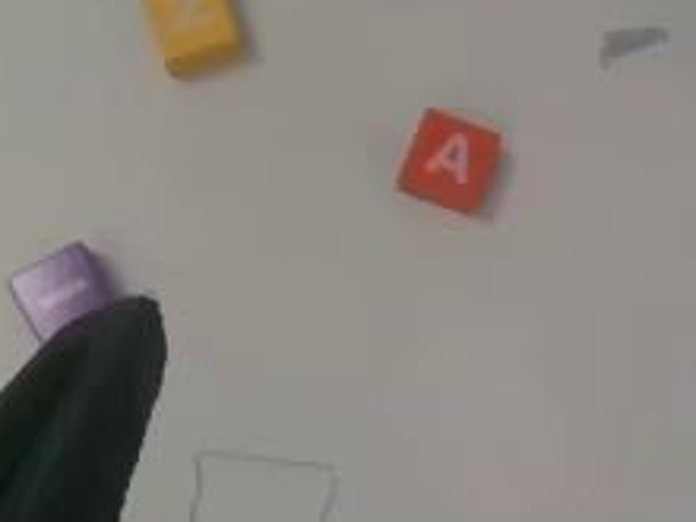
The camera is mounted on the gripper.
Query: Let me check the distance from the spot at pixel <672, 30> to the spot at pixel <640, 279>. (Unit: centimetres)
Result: It's about 10.3 centimetres.
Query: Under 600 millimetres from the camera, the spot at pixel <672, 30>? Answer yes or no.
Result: yes
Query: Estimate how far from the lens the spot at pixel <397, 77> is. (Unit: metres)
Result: Close to 0.410 metres.
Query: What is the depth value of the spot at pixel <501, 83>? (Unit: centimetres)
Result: 40.7 centimetres from the camera.
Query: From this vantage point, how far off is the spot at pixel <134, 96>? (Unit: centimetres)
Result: Roughly 41.2 centimetres.
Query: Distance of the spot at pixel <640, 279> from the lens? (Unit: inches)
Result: Close to 15.2 inches.
